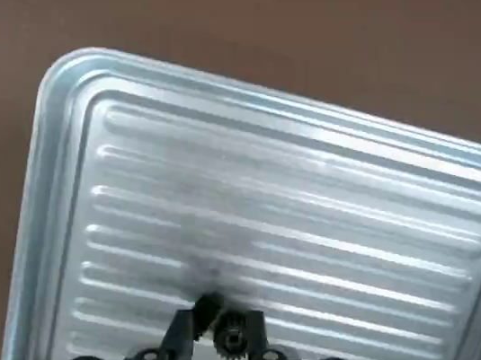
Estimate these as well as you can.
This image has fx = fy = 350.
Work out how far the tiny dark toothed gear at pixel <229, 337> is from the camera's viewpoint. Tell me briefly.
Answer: 0.176 m or so.
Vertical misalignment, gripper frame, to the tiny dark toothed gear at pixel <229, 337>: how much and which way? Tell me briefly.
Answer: Estimate: 0.013 m down.
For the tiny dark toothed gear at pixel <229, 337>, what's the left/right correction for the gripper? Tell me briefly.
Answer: Should be 0.003 m to the right.
